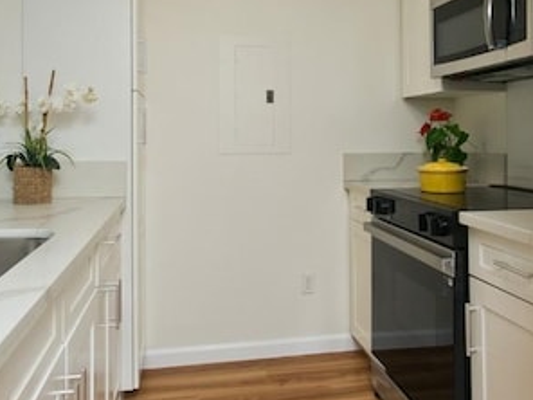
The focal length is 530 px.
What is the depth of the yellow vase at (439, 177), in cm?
221.1
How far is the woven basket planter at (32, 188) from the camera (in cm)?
204.5
